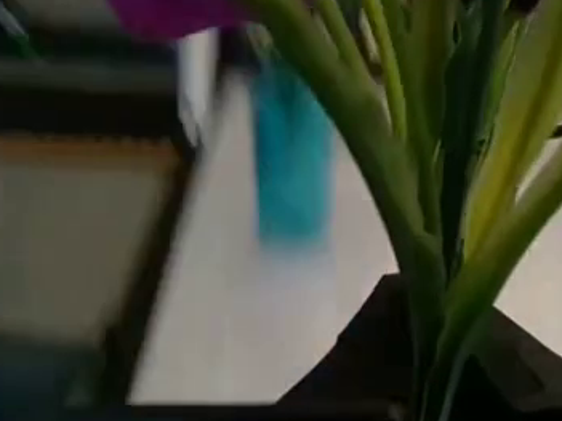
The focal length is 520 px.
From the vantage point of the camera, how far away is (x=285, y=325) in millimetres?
349

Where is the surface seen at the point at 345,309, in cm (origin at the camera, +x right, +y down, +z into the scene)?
(4.5, 6.9, 35.8)

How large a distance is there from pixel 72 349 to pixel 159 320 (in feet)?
0.170

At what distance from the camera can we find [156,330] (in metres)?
0.349

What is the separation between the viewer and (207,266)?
39.0 centimetres

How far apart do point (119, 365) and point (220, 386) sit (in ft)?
0.208

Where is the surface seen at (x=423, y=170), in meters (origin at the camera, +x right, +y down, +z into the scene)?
(0.023, -0.006, 0.081)

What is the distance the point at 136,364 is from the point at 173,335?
2.8cm

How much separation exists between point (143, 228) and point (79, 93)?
0.228m

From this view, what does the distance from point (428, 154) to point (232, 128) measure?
0.456 m

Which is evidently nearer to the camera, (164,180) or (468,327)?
(468,327)

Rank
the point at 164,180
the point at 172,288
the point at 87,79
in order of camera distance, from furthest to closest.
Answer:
the point at 87,79
the point at 164,180
the point at 172,288

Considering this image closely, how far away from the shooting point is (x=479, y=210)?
0.079 m

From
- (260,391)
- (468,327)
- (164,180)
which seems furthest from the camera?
(164,180)

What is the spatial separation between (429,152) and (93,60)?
0.603 m

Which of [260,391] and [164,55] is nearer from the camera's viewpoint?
[260,391]

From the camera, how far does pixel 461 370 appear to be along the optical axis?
7.1 cm

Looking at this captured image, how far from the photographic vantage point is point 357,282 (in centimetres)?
37.5

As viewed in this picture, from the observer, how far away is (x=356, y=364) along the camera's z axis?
66mm

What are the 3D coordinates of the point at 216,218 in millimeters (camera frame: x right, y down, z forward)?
(-49, 7, 428)

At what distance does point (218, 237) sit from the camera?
16.24 inches

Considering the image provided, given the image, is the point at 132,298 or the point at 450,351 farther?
the point at 132,298

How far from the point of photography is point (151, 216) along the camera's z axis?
0.437m
